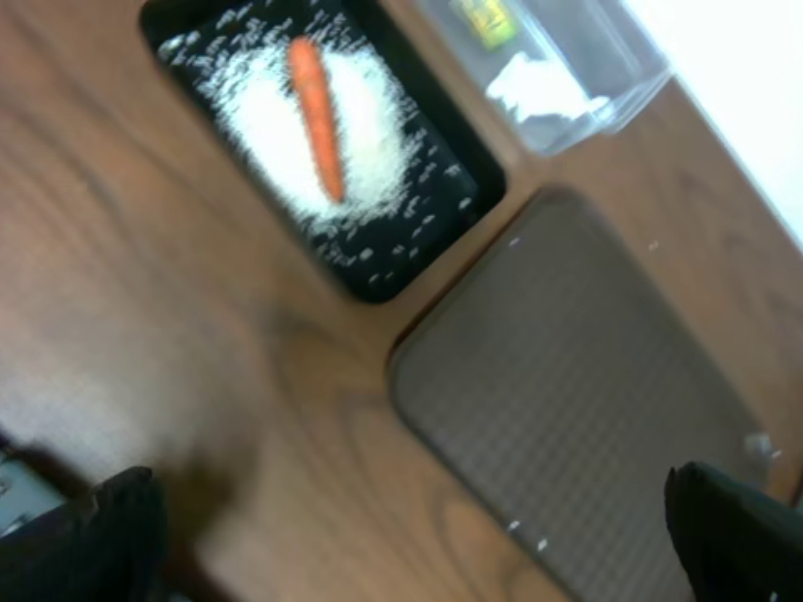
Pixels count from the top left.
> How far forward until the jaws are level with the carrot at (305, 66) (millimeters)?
397
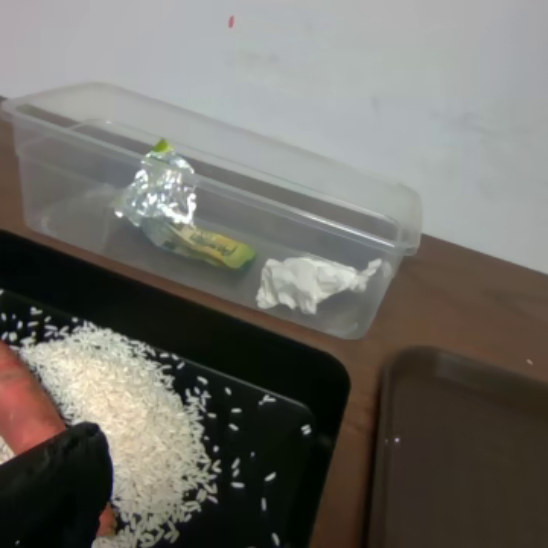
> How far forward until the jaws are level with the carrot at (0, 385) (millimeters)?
125
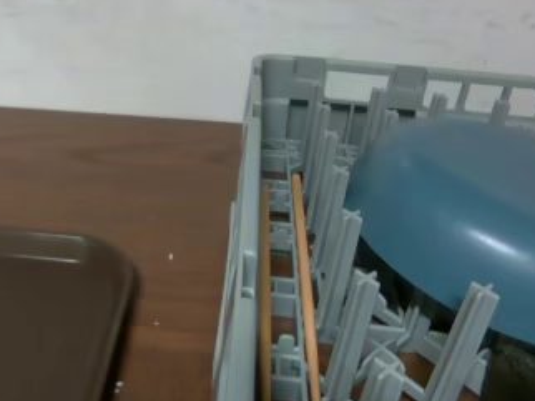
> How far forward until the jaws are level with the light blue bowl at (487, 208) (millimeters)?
179
